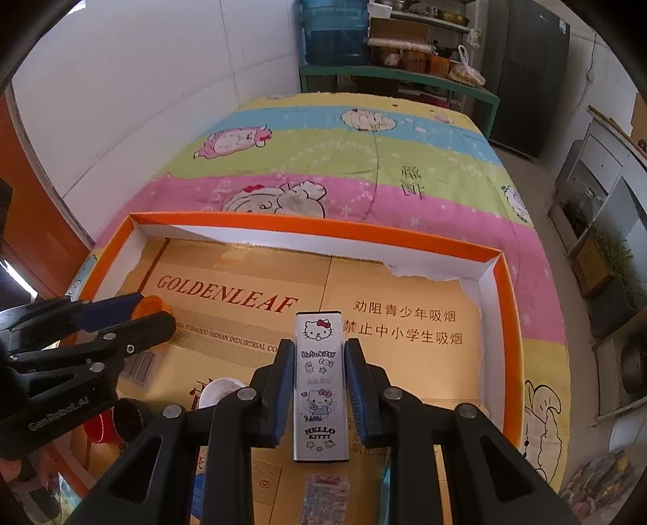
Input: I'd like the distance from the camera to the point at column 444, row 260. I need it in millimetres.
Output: 146
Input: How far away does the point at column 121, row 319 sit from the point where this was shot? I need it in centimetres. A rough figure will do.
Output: 13
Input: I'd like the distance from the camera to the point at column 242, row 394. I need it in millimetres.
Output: 77
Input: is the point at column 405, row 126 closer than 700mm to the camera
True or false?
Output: True.
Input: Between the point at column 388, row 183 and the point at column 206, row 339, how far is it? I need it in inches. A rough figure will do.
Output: 8
